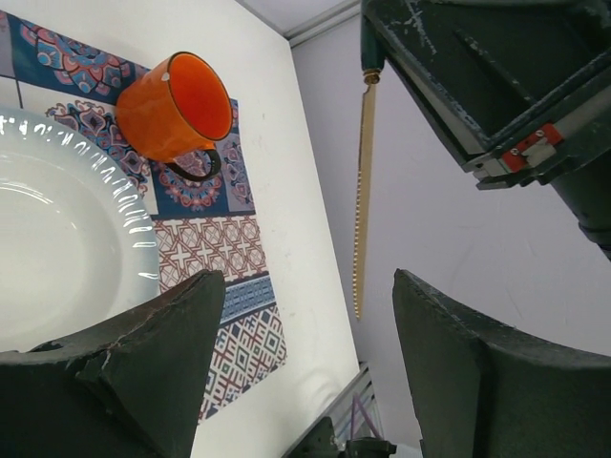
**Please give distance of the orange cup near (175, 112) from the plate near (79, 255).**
14.9 centimeters.

